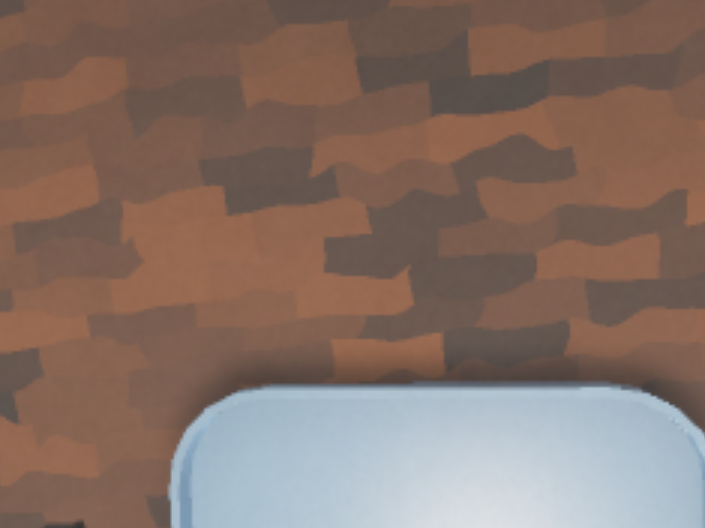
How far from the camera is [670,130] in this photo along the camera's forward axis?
1.221 ft

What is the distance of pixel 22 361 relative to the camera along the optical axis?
430 mm

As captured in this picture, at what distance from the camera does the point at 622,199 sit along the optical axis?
1.231 feet

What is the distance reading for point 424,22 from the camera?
0.394 meters

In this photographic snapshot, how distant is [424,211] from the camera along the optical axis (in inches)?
15.44

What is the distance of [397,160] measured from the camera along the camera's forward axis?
1.296 feet

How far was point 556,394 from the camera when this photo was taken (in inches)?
14.17

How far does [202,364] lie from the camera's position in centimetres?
41.1

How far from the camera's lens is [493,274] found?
1.264ft
